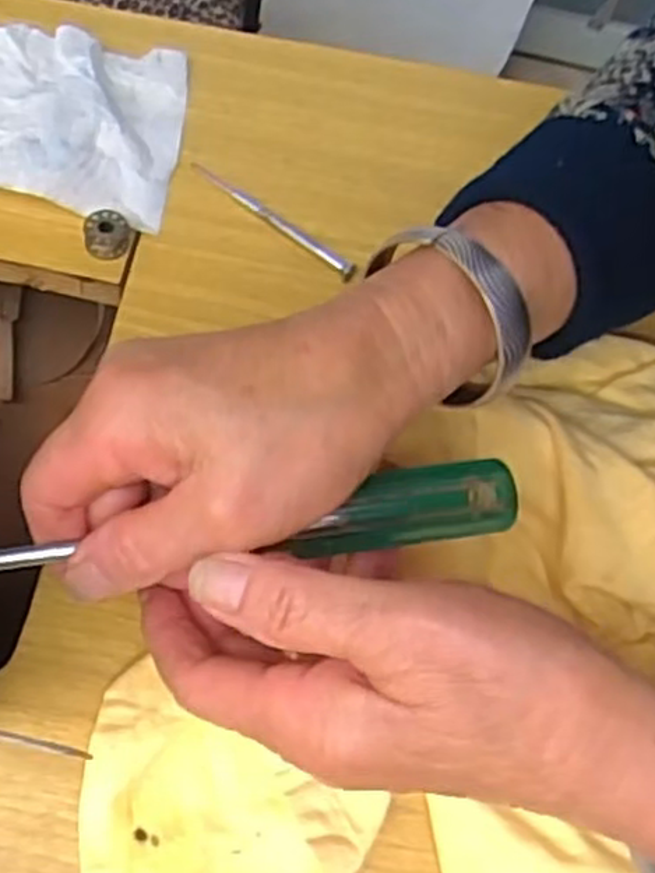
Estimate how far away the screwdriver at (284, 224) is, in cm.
44.0
